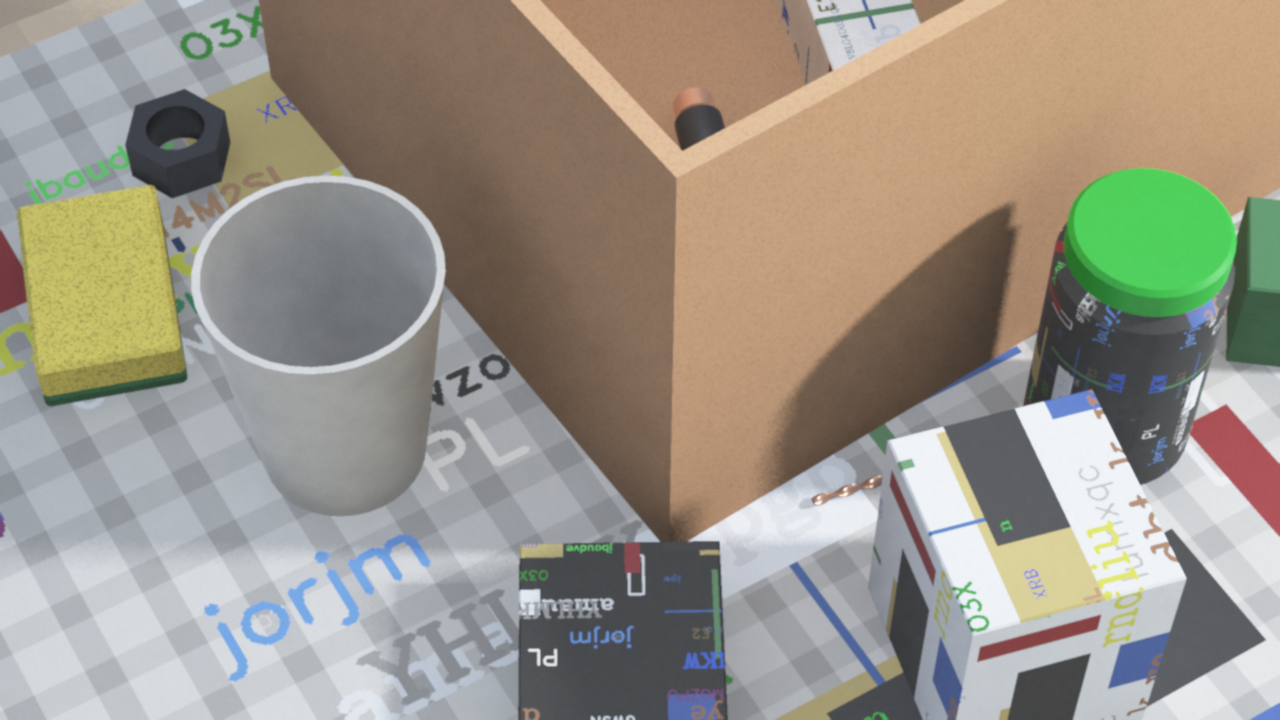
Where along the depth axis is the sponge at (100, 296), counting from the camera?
106.3 centimeters.
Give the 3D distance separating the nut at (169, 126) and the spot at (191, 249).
6.3 centimeters.
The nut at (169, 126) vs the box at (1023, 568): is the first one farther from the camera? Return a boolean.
True
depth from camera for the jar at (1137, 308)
94.5 centimeters.
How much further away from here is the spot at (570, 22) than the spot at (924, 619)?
24.2 centimeters.
